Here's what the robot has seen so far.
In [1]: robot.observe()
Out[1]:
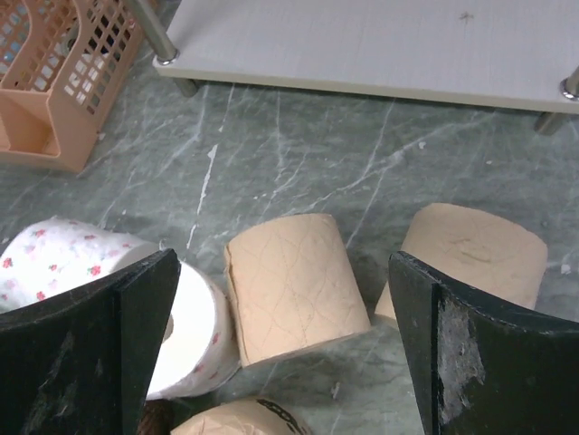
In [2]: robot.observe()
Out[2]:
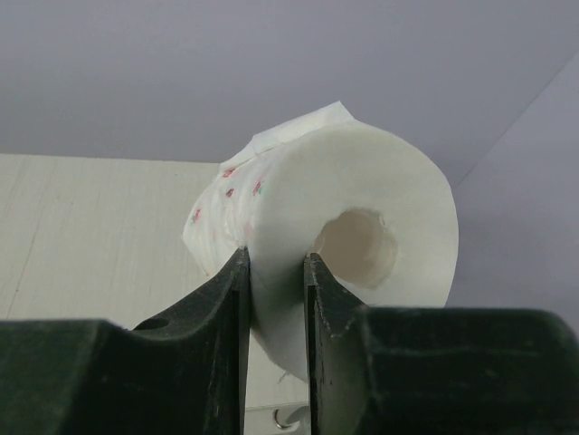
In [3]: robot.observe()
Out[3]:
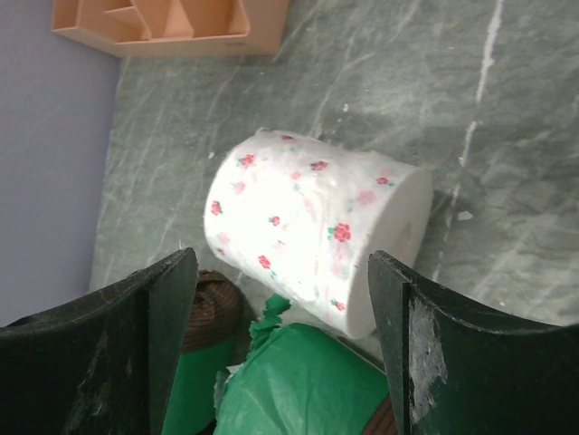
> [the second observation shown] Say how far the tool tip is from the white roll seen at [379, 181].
0.050 metres
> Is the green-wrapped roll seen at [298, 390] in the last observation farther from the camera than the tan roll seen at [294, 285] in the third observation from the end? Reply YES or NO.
NO
